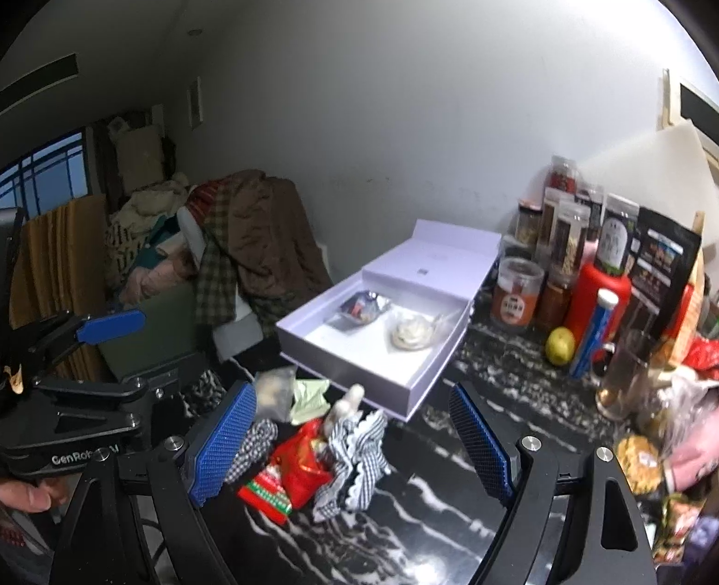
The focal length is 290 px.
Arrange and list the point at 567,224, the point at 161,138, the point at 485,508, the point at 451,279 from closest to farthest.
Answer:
the point at 485,508, the point at 567,224, the point at 451,279, the point at 161,138

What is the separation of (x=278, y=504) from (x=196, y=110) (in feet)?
7.449

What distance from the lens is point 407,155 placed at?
716 mm

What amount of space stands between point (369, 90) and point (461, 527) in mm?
964

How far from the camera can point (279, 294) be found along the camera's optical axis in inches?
37.27

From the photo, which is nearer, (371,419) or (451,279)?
(371,419)

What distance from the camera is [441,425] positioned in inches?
12.03

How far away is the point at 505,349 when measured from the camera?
418 mm

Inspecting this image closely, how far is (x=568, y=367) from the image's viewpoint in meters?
0.361

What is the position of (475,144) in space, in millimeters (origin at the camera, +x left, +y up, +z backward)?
(-278, 356, -576)

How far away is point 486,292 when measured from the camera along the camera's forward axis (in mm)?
581

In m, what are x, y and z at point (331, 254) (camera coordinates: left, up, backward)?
(0.110, 0.146, -1.102)

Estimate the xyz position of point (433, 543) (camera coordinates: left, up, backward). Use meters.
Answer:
(-0.070, -0.230, -0.180)

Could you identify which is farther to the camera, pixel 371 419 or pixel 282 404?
pixel 282 404

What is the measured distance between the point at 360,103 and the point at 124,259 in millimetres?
1839

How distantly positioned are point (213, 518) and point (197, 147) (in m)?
2.262

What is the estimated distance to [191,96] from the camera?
1469 millimetres

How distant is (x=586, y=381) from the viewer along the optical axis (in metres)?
0.328

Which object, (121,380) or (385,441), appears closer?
(121,380)

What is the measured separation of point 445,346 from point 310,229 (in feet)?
2.657

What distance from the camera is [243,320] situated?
0.894 meters

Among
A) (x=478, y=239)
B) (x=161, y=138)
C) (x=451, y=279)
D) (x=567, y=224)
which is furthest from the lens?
(x=161, y=138)

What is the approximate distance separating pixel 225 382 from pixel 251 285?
547mm
